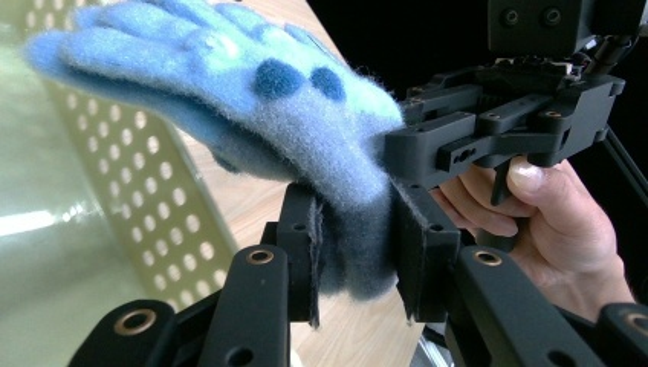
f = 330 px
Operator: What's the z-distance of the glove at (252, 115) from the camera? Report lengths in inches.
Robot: About 3.3 inches.
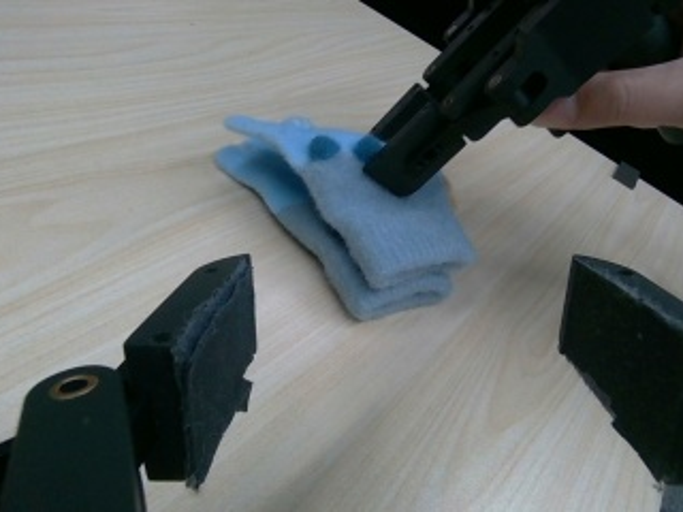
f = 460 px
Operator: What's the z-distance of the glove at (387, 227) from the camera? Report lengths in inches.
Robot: About 7.6 inches.
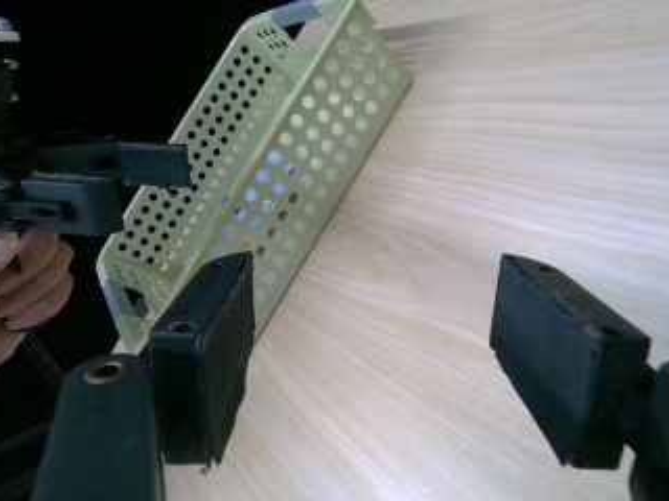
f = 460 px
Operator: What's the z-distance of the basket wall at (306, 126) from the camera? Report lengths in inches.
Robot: About 12.4 inches.
